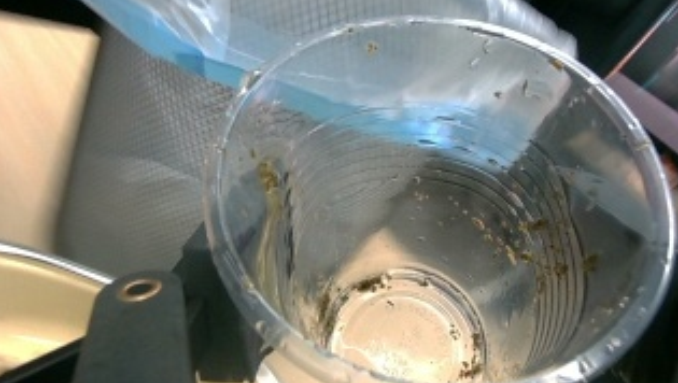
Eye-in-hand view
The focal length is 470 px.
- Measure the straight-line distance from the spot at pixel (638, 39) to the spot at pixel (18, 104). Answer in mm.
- 1245 mm
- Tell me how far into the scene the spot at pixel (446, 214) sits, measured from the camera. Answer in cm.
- 14 cm
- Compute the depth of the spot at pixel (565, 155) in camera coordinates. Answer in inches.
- 4 in
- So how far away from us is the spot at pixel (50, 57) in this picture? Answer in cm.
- 47 cm
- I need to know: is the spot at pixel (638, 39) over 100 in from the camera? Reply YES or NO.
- NO
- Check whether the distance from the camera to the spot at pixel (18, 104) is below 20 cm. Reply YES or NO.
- NO
